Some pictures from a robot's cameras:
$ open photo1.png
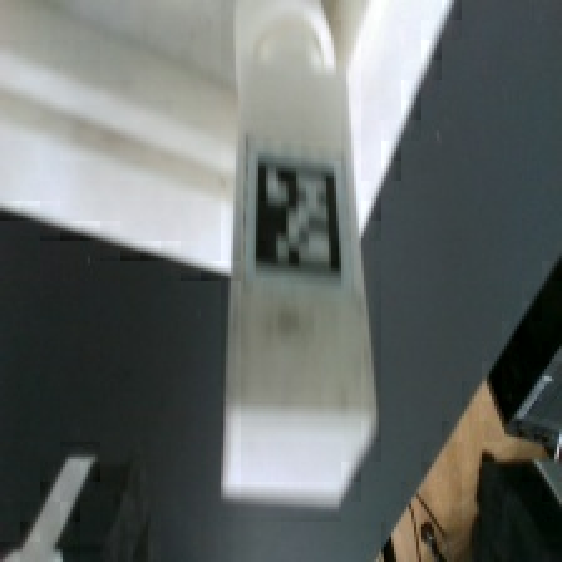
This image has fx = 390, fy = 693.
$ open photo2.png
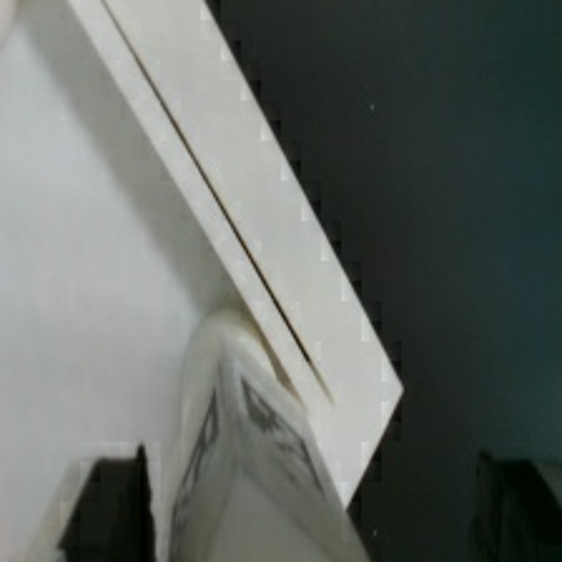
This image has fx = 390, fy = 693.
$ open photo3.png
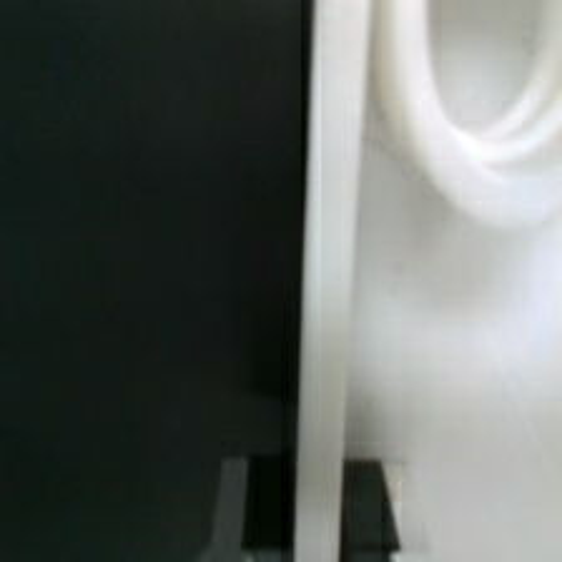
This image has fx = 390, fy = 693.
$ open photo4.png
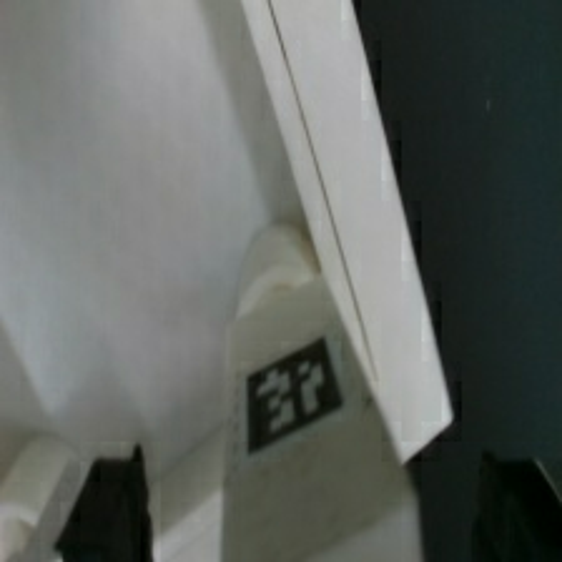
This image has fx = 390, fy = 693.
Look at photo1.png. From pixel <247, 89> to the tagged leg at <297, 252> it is three centimetres.
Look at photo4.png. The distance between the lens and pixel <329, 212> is thirteen centimetres.
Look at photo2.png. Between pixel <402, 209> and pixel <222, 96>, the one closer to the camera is pixel <222, 96>.
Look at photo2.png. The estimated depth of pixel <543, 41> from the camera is nineteen centimetres.
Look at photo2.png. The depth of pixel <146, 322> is fourteen centimetres.
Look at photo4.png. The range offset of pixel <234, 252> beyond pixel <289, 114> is four centimetres.
